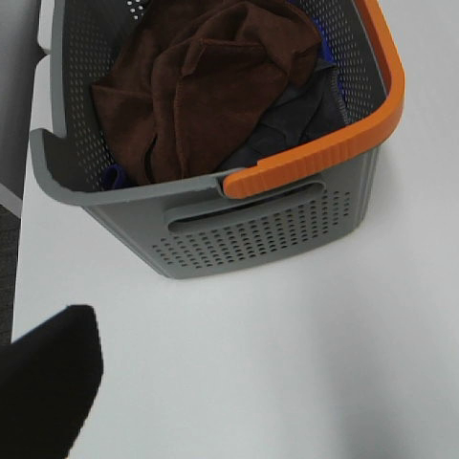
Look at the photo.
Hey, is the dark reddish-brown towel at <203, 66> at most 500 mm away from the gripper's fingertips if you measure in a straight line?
Yes.
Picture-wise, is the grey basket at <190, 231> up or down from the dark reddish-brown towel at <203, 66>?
down
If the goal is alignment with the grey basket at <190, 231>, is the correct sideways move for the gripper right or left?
left
